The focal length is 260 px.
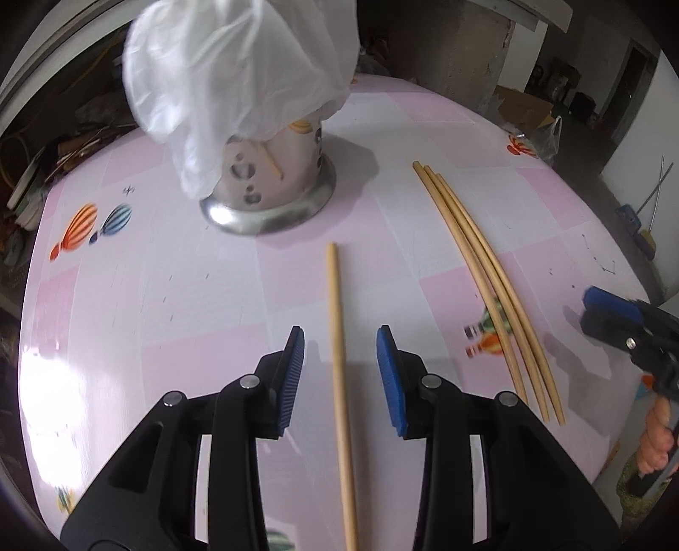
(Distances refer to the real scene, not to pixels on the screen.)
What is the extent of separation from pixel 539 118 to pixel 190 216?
1.171 m

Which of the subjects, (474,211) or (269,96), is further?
(474,211)

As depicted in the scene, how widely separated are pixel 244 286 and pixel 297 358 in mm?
77

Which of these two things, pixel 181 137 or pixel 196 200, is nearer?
pixel 181 137

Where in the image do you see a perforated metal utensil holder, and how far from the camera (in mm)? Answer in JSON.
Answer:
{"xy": [272, 170], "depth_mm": 151}

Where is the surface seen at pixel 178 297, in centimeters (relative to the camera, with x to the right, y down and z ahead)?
(-11.4, 2.0, 15.6)

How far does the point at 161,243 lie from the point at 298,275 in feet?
0.403

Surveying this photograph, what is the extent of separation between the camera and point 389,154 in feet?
0.776

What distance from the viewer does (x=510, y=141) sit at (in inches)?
11.21

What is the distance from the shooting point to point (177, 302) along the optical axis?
15.4cm

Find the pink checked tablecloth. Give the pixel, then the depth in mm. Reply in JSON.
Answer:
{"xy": [191, 297], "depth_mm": 157}

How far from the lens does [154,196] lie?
20.1 cm

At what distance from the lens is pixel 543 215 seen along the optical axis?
0.705 feet

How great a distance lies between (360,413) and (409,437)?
0.069 m

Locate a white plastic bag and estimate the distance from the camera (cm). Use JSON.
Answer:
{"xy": [229, 72], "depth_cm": 7.4}

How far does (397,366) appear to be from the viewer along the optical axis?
0.289ft

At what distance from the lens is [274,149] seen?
13.9 cm

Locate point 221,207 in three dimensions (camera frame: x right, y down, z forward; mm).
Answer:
(-91, -47, 179)

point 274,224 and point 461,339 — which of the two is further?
point 274,224

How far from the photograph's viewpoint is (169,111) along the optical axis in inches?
3.66
